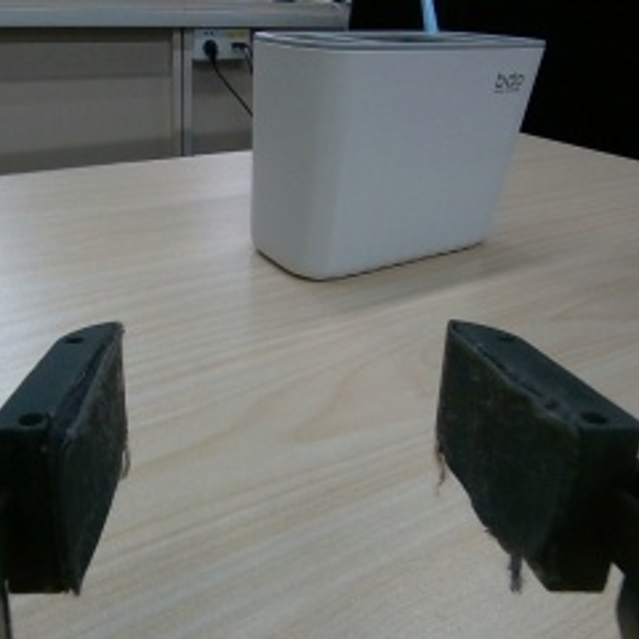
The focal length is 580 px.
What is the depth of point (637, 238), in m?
0.379
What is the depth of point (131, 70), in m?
1.526
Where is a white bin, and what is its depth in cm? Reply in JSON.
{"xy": [387, 110], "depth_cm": 26.2}
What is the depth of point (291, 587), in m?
0.146
